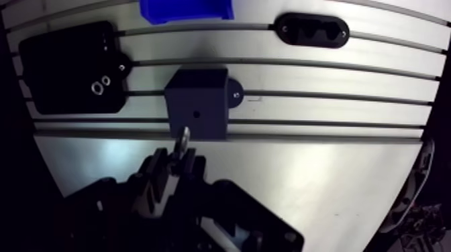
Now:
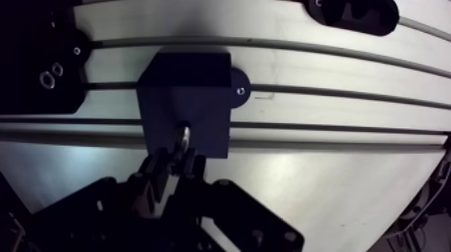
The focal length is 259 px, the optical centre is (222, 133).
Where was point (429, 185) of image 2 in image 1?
[414, 176]
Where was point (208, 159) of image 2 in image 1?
[216, 149]
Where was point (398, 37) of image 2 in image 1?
[354, 47]
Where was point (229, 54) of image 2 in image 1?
[226, 69]
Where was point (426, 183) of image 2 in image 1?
[411, 175]
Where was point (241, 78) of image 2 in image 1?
[236, 85]
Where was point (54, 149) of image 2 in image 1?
[97, 142]
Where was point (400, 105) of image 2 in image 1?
[367, 102]
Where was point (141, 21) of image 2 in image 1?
[166, 48]
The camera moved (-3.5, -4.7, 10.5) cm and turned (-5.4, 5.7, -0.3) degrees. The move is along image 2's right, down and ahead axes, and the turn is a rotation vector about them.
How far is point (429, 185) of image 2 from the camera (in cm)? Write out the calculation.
In image 1: (414, 176)
Lens distortion: too large to triangulate
Depth by eye ≈ 37.3 cm
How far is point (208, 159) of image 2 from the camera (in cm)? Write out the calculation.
In image 1: (216, 149)
Lens distortion: small
Without the rotation = (216, 149) rotated by (5.4, -5.7, 0.3) degrees = (190, 124)
Shift in y = 124 − 159 = -35 px
Pixels from centre = 124 − 133 = -9 px
Depth = (focal length × move down − pixels from centre × move ahead) ÷ shift = (259 × (-4.7) − (-9) × 10.5) ÷ (-35) = (-1217.3 − (-94.5)) ÷ (-35) = -1122.8 ÷ (-35) = 32.1 cm
